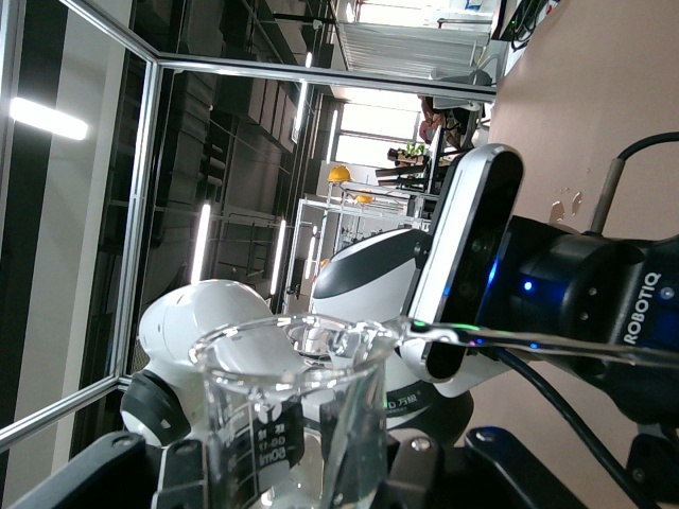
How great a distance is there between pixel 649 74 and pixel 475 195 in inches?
17.49

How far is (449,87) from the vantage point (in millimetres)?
1287

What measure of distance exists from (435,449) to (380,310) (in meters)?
0.146

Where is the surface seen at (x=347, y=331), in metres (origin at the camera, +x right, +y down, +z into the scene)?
(0.002, 0.024, 0.130)

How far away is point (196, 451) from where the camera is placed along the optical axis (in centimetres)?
11.0

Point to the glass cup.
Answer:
[291,418]

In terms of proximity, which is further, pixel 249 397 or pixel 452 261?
pixel 452 261

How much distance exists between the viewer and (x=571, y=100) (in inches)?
26.25

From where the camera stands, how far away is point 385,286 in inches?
9.83

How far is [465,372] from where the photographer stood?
0.219 metres

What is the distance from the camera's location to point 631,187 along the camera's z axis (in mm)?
453

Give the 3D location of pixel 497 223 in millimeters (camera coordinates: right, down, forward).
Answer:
(66, -14, 173)

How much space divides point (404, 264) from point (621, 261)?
4.42 inches

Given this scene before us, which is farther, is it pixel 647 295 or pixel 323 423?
pixel 647 295

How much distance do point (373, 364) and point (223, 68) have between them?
4.833ft

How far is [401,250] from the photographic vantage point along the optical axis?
24.5cm

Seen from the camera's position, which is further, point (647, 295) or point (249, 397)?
point (647, 295)

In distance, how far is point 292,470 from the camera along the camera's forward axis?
3.77 inches
